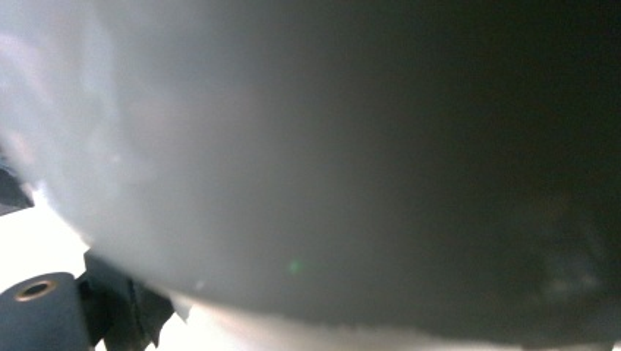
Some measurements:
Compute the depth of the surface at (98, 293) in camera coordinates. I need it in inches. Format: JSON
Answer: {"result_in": 2.4}
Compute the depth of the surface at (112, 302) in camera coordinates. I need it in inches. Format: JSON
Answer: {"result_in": 2.5}
